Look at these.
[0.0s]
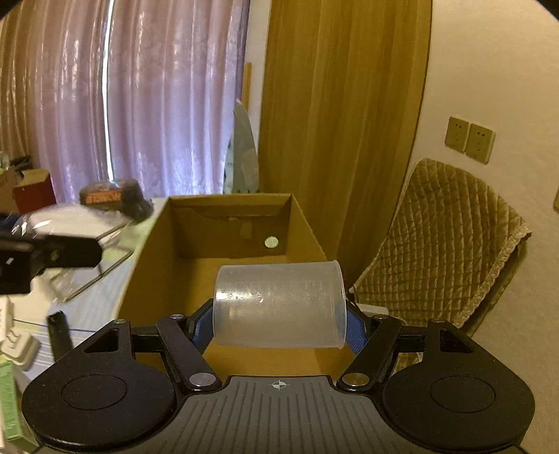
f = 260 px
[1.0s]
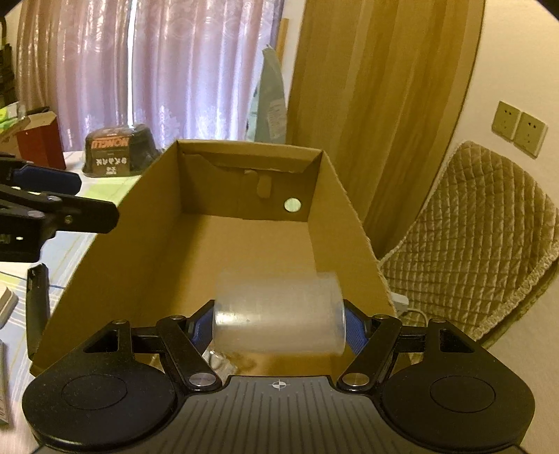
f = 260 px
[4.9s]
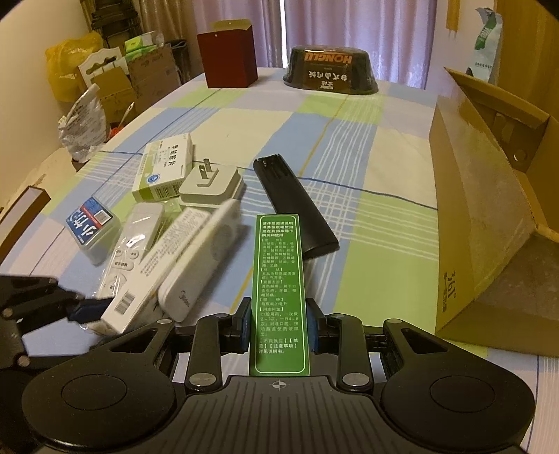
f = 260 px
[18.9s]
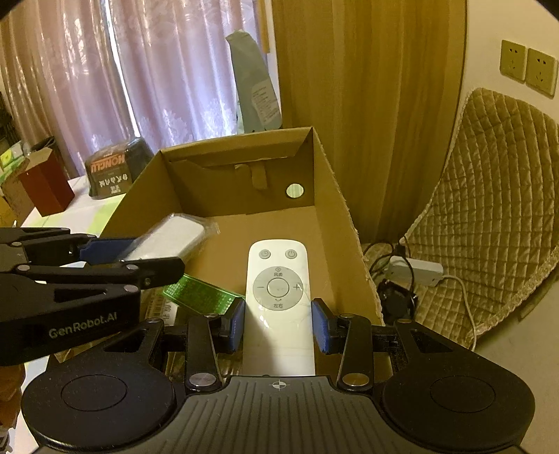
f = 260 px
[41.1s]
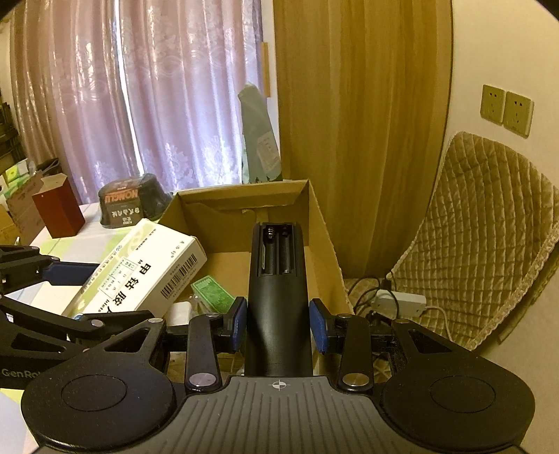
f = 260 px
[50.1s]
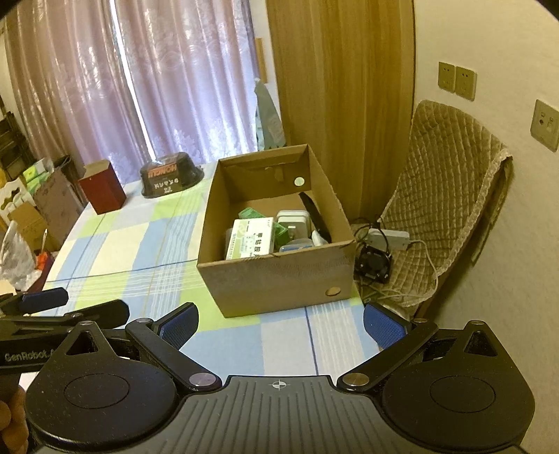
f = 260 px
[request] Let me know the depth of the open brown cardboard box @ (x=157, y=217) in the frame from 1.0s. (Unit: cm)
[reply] 29.6 centimeters
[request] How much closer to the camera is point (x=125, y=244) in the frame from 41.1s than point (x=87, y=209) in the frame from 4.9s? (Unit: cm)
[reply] 6.0 centimeters
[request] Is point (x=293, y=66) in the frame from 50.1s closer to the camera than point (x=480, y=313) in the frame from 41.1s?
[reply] no
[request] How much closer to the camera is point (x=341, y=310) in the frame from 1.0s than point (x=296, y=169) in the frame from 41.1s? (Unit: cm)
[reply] 56.6 centimeters
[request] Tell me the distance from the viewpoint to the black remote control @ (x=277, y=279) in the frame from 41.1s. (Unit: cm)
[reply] 14.8 centimeters
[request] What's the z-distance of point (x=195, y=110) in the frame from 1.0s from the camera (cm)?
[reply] 129.2 centimeters
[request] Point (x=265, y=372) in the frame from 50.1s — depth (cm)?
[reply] 34.0 centimeters
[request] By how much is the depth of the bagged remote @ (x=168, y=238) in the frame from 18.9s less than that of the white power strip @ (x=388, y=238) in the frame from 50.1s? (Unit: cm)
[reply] 68.8 centimeters
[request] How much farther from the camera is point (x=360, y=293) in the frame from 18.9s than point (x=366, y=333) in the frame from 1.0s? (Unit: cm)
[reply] 6.2 centimeters
